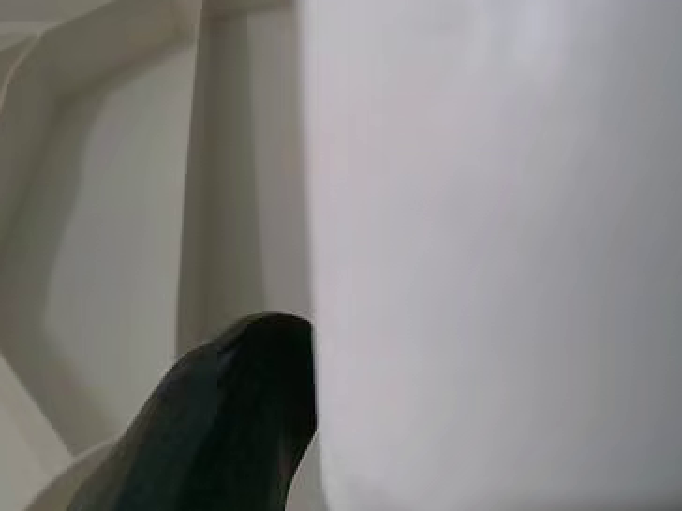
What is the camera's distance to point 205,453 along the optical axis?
0.07 m

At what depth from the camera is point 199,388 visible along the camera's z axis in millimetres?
74

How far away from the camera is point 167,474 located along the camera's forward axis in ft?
0.21

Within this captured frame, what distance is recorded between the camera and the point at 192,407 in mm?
71

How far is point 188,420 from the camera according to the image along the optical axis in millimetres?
70
